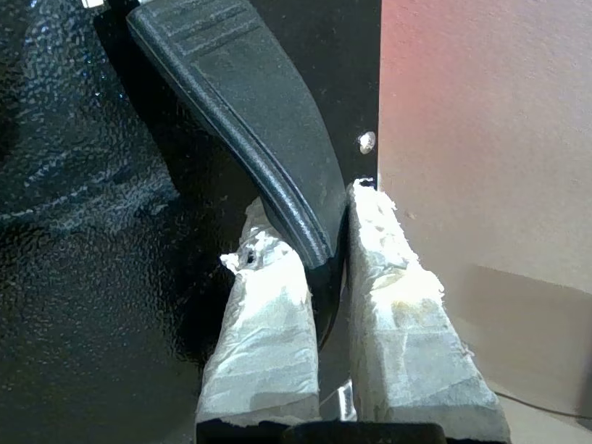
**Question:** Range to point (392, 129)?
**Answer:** About 44.8 cm.

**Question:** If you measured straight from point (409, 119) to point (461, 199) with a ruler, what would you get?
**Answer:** About 8.8 cm.

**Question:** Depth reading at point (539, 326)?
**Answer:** About 45.4 cm.

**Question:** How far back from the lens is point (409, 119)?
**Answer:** About 42.9 cm.

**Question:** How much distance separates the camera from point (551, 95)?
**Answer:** About 33.3 cm.

